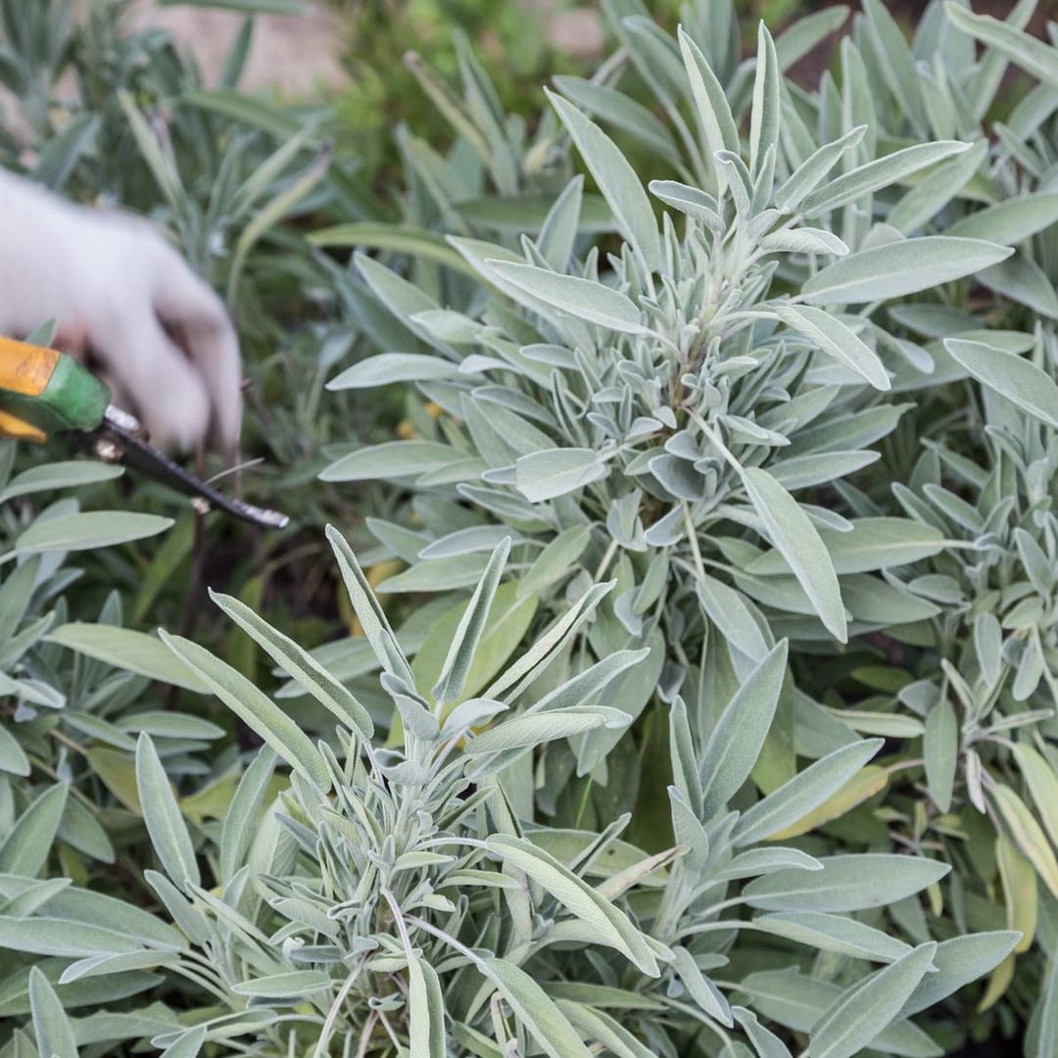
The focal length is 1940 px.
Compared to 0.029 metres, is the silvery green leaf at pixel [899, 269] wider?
Nope.

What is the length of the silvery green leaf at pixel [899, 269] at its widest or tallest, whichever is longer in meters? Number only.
0.06

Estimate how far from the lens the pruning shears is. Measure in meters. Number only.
0.65

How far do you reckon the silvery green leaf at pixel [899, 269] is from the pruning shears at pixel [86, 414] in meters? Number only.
0.27

